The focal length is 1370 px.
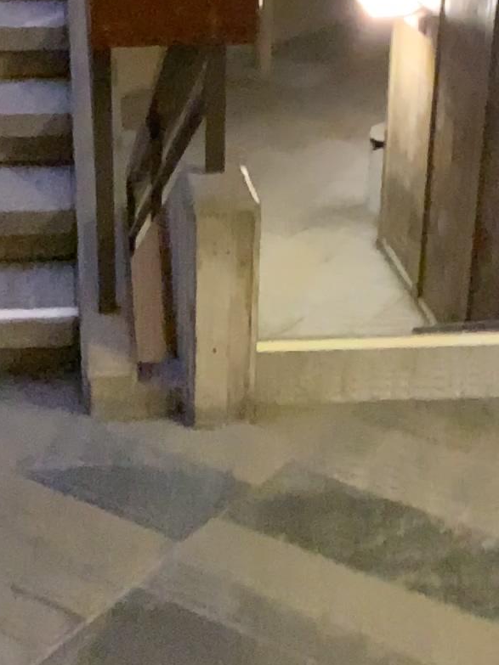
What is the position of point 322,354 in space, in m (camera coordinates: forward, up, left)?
(3.18, -0.05, -0.17)

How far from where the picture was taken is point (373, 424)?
297 cm

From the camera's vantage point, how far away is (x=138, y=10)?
2579 mm

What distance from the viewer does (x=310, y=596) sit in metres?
2.38

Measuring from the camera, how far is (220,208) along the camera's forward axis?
2719mm

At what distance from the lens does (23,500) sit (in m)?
2.64

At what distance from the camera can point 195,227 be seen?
2.73 m

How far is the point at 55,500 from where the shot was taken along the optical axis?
8.67 ft

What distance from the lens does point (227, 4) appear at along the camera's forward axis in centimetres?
257

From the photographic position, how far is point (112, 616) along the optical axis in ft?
7.60
